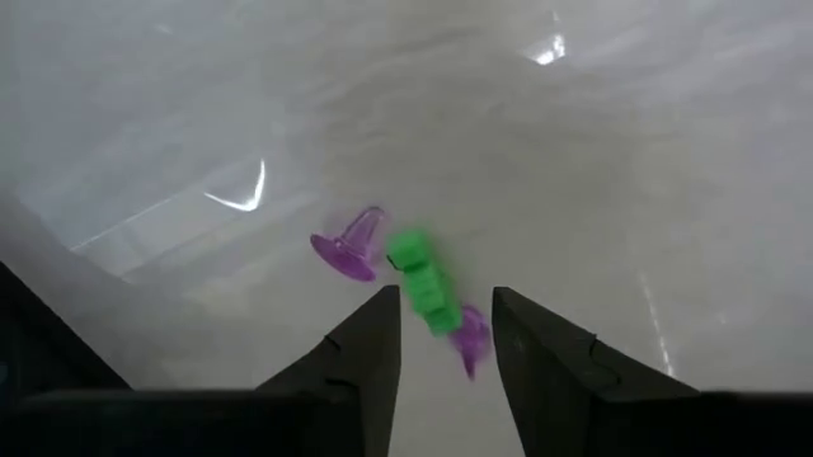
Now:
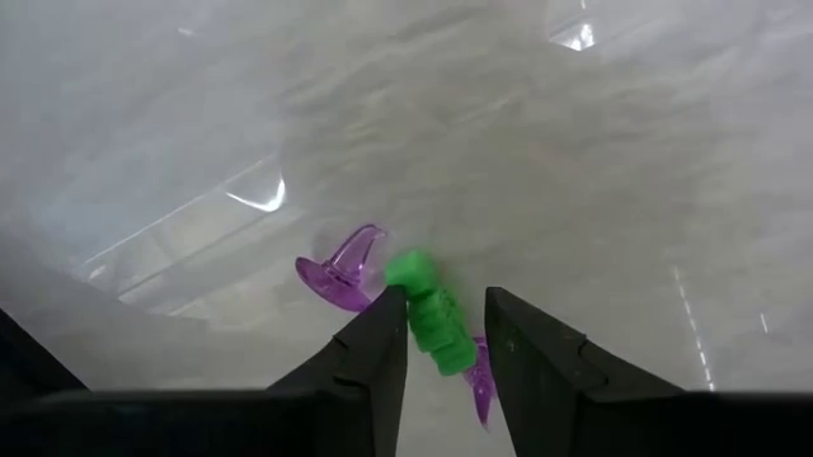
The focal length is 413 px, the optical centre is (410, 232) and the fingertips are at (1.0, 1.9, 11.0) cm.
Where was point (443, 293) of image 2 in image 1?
[435, 266]
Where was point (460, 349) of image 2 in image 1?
[449, 313]
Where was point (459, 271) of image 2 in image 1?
[449, 248]
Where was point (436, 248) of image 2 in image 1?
[430, 228]
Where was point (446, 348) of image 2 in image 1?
[437, 311]
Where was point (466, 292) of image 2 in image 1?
[456, 267]
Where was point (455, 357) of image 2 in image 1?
[445, 319]
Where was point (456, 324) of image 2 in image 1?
[447, 292]
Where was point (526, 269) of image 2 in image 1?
[507, 249]
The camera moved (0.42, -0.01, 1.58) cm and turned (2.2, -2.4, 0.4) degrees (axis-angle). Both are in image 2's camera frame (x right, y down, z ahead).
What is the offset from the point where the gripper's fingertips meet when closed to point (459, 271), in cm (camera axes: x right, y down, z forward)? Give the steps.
In image 1: (449, 248)
Lens distortion: small
With the camera's turn undone = (449, 248) rotated by (-2.2, 2.4, -0.4) degrees = (467, 264)
Parallax in x = 467 − 459 = 8 px, too small to triangulate
Depth by eye ≈ 11.4 cm
Right of the camera = (x − centre x) × depth / focal length = (459 − 410) × 11.4 / 413 = 1.4 cm
Down from the camera = (y − centre y) × depth / focal length = (271 − 232) × 11.4 / 413 = 1.1 cm
Offset = (right, down, depth) − fingertips = (1.4, 1.1, 11.4) − (1.0, 1.9, 11.0) = (0.4, -0.8, 0.4) cm
Is that point where the fingertips would close? maybe
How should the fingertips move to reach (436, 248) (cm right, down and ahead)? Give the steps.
In image 1: (430, 228)
Lens distortion: small
With the camera's turn undone = (430, 228) rotated by (-2.2, 2.4, -0.4) degrees = (447, 244)
Parallax in x = 447 − 436 = 11 px
Pixels from centre = 447 − 410 = 37 px
Depth = (focal length × move right − pixels from centre × move ahead) / parallax = (413 × 0.42 − 37 × 1.58) / 11 = (173.46 − 58.46) / 11 = 115 / 11 = 10.5 cm
Right of the camera = (x − centre x) × depth / focal length = (436 − 410) × 10.5 / 413 = 0.7 cm
Down from the camera = (y − centre y) × depth / focal length = (248 − 232) × 10.5 / 413 = 0.4 cm
Offset = (right, down, depth) − fingertips = (0.7, 0.4, 10.5) − (1.0, 1.9, 11.0) = (-0.3, -1.5, -0.5) cm
Is that point where the fingertips would close? maybe
